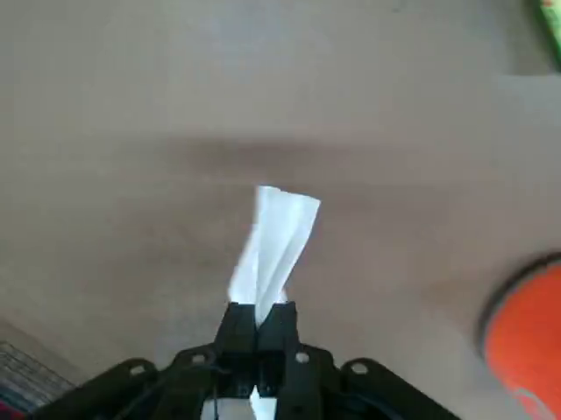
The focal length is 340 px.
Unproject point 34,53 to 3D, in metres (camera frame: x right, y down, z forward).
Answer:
(-0.184, -0.118, 0.249)

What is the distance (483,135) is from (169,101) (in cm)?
27.5

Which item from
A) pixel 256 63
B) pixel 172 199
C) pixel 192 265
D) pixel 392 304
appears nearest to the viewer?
pixel 256 63

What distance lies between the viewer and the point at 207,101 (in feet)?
0.891

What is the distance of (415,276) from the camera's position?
0.349 metres

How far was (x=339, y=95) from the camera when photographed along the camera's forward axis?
0.281 meters

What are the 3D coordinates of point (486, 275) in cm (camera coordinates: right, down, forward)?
(21.5, 6.5, 35.7)

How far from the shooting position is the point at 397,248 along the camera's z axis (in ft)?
1.101

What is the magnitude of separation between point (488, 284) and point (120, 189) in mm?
380

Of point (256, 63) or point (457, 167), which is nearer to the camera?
point (256, 63)

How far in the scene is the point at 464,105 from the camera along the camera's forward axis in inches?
11.56

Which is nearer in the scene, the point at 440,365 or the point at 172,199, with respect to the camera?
the point at 172,199

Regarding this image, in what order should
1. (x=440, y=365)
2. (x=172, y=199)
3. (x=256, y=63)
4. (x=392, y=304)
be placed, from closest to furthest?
1. (x=256, y=63)
2. (x=172, y=199)
3. (x=392, y=304)
4. (x=440, y=365)

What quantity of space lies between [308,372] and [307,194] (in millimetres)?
223

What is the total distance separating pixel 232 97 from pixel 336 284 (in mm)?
203

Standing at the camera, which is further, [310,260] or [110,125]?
[310,260]

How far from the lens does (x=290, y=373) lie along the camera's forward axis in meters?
0.092

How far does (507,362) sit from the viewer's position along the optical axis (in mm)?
333

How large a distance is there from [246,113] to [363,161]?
4.33 inches

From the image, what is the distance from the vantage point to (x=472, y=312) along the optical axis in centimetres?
37.2

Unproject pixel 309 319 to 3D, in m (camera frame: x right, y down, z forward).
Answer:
(0.028, 0.111, 0.354)

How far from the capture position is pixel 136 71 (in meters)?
0.259

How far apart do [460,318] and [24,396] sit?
18.10 inches
